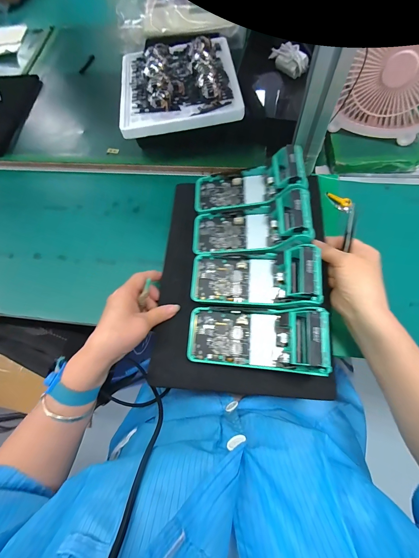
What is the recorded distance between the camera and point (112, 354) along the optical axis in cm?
31.3

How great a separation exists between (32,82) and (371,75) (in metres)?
0.72

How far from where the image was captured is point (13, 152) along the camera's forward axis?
533 millimetres

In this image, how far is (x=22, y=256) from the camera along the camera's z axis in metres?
0.45

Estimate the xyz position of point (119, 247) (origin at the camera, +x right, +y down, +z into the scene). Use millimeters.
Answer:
(-156, -55, 442)

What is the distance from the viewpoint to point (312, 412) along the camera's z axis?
424 millimetres

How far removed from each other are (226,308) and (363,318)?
0.17 metres

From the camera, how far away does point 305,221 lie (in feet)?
1.08

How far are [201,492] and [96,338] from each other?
20.0cm

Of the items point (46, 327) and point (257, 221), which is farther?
point (46, 327)

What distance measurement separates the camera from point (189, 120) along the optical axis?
16.34 inches

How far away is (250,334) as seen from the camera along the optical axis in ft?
1.13

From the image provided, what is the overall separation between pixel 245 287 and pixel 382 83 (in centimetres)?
38.8

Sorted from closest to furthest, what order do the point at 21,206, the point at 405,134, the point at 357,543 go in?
1. the point at 357,543
2. the point at 405,134
3. the point at 21,206

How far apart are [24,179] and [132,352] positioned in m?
0.41

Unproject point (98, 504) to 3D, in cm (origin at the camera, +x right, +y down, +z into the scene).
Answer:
(-8.8, 18.0, 20.2)

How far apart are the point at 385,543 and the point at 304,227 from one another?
0.29m

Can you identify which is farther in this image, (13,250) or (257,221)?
(13,250)

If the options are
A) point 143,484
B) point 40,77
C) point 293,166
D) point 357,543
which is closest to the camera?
point 357,543

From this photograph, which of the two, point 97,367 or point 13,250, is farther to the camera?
point 13,250

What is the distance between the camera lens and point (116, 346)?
0.31 meters

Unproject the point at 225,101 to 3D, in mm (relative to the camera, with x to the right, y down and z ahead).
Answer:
(26, -296, 423)

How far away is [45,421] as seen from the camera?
0.30m
